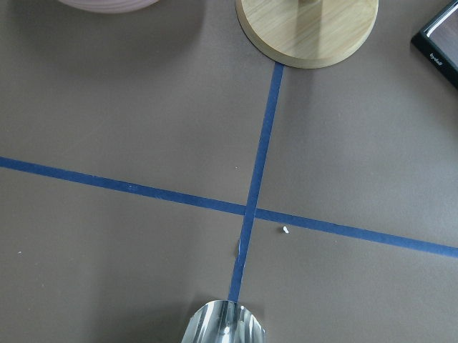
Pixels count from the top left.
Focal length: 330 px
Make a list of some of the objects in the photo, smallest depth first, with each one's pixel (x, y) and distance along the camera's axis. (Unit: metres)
shiny metal cup: [219, 321], 0.308 m
round wooden base: [301, 33], 0.337 m
black box: [437, 40], 0.341 m

